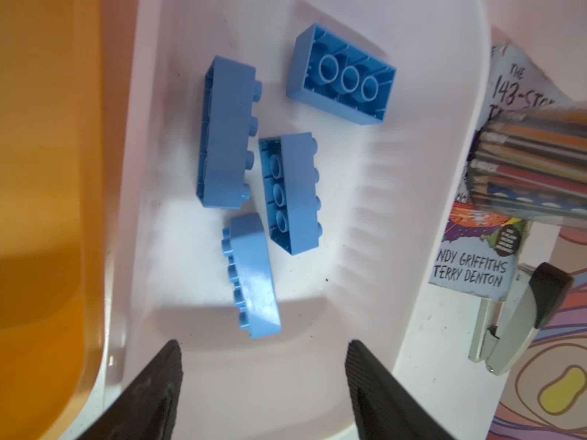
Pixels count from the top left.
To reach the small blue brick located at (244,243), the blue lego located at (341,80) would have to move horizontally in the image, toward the left.
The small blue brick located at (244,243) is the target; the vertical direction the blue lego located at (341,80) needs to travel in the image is down.
